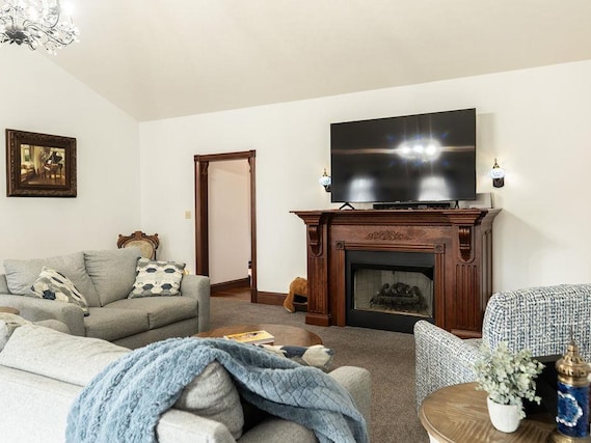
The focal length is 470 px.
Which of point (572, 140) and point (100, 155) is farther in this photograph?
point (100, 155)

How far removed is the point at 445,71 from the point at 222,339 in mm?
4131

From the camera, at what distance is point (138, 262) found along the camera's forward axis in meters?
4.48

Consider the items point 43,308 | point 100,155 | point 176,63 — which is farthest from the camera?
point 100,155

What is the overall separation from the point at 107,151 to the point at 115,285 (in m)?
2.86

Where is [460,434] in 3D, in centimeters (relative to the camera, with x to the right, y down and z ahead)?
(45, 58, 127)

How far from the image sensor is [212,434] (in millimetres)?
978

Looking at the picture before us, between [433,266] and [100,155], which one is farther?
[100,155]

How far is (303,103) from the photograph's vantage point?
5.55m

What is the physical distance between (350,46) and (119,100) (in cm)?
345

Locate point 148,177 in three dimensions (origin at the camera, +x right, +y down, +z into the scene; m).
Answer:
(-2.12, -0.63, 6.86)

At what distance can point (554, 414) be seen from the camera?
1.33m

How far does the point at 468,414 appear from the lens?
54.6 inches

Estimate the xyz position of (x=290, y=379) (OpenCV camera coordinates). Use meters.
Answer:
(-0.01, 0.40, 1.20)

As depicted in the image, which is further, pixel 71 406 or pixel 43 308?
pixel 43 308

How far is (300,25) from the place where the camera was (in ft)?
14.1

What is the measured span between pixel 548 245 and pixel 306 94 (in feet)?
9.82

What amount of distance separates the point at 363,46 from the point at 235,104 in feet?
6.74

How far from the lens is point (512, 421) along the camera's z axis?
1.24 metres

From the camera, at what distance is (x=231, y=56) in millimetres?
5027

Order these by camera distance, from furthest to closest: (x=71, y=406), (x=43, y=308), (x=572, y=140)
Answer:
(x=572, y=140), (x=43, y=308), (x=71, y=406)

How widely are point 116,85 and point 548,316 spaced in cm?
573

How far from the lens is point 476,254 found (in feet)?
13.3
